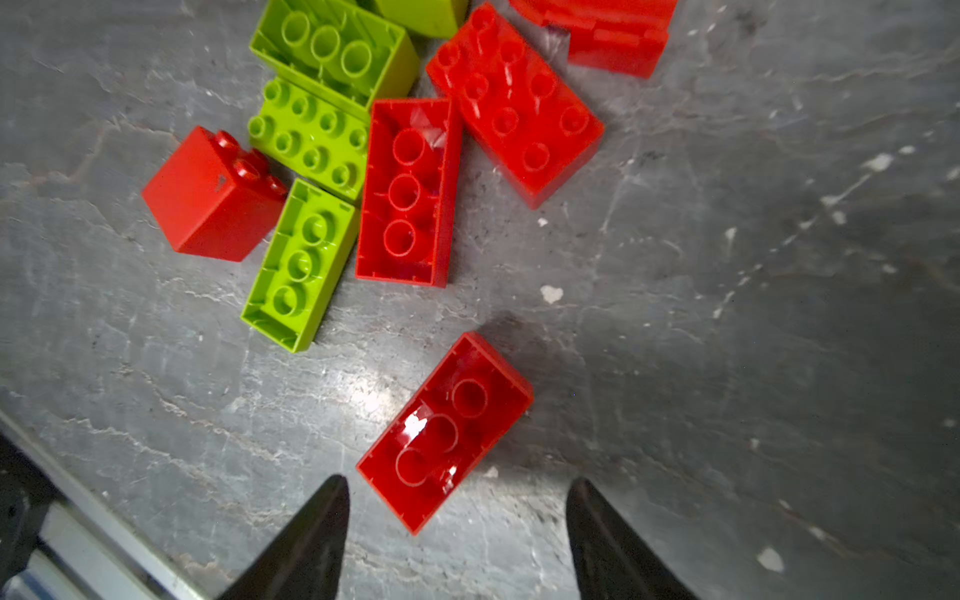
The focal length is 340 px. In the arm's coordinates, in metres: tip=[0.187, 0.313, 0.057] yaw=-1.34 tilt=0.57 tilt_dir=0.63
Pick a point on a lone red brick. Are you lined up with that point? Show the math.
Lone red brick: pixel (444, 431)
Spot straight below the gripper: (473, 459)
Error right in the image ≈ -0.012 m
Error up in the image ≈ 0.008 m
Image right, in the arm's axes = (cos(yaw), sin(yaw)) = (cos(-1.34), sin(-1.34)) = (0.229, -0.973)
Image up, in the arm's axes = (-sin(yaw), cos(yaw)) = (0.973, 0.229)
Move = error right * image right + error up * image up = -0.012 * (0.229, -0.973) + 0.008 * (0.973, 0.229) = (0.005, 0.014) m
Goal = tip + move = (0.187, 0.313) + (0.005, 0.014) = (0.192, 0.327) m
Distance to move = sqrt(0.005^2 + 0.014^2) = 0.015 m
Lined up (within 0.02 m)? 0.015 < 0.02, so yes
